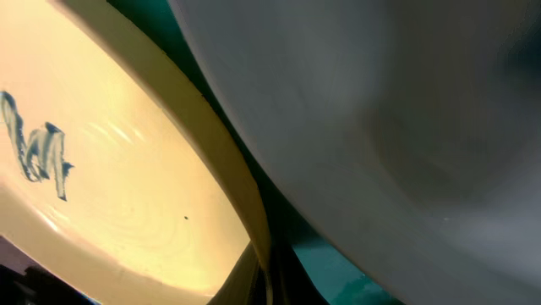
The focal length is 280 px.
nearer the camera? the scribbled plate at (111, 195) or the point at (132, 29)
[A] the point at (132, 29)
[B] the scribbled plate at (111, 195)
[A] the point at (132, 29)
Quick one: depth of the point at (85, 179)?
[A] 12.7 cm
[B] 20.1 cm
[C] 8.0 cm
[A] 12.7 cm
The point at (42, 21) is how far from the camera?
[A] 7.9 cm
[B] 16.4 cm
[A] 7.9 cm
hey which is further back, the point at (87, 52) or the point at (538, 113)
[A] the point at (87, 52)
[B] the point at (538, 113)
[A] the point at (87, 52)
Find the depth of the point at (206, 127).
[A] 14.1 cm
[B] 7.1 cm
[B] 7.1 cm
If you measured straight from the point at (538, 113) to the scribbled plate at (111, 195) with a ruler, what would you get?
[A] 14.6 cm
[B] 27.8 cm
[A] 14.6 cm
